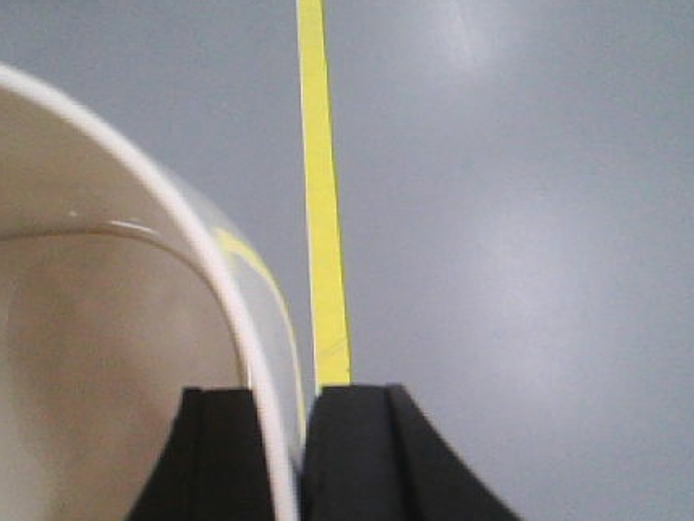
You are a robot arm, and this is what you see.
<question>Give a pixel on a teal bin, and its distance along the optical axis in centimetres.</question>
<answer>Not in frame.</answer>
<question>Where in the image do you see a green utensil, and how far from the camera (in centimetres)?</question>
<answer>Not in this picture.</answer>
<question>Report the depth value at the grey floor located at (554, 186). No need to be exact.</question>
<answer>139 cm.</answer>
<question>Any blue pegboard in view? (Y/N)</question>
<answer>N.</answer>
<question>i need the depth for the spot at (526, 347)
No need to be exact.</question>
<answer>122 cm.</answer>
